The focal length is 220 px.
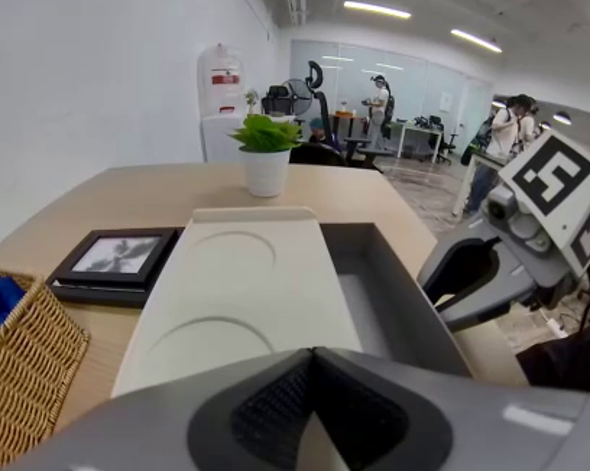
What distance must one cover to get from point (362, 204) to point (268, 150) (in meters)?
0.23

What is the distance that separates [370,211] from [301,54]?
5.20 m

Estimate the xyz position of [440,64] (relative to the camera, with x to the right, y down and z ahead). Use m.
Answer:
(2.977, -3.620, 3.348)

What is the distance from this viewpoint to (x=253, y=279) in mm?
164

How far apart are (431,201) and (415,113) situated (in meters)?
2.78

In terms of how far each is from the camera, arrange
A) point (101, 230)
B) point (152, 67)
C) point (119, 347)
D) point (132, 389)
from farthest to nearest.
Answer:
point (152, 67) > point (101, 230) > point (119, 347) > point (132, 389)

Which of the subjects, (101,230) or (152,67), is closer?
(101,230)

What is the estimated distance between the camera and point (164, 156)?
107.5cm

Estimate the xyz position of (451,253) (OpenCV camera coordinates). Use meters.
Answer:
(0.149, 0.016, 0.179)

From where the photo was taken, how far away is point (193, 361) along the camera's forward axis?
0.10 m

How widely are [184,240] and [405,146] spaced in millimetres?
5039

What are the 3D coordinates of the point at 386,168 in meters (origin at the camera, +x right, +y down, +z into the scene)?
(1.561, -1.165, 3.475)

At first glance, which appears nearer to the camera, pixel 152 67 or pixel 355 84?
pixel 152 67

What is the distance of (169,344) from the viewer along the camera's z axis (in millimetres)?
111

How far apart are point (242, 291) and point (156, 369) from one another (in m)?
0.08

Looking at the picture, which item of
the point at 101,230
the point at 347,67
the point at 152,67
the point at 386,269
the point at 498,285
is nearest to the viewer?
the point at 498,285

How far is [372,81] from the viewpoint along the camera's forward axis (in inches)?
153.51

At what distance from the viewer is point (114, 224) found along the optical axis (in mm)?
354

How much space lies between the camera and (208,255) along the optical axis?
18.3 cm

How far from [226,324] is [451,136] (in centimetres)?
534.3

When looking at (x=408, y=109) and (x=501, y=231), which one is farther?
(x=408, y=109)

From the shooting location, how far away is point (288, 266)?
180 mm

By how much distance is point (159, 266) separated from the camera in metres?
0.25
